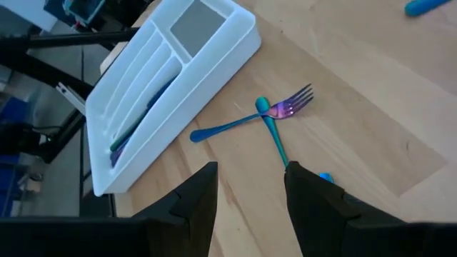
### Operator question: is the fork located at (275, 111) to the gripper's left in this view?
Nope.

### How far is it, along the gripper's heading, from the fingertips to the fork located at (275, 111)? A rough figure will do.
Still 19 centimetres.

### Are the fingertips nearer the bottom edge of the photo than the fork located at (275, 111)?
Yep.

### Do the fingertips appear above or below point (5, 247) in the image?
In the image, the fingertips are above point (5, 247).

